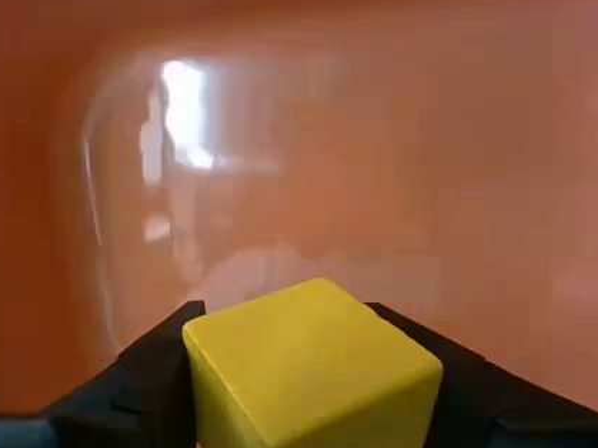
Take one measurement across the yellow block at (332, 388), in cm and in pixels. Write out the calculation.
Physical span ≈ 3.8 cm
Edges: (194, 388), (438, 388)
Apparent span = 438 - 194 = 244 px
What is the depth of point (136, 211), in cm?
19.1
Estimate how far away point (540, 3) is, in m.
0.15
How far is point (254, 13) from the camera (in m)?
0.16
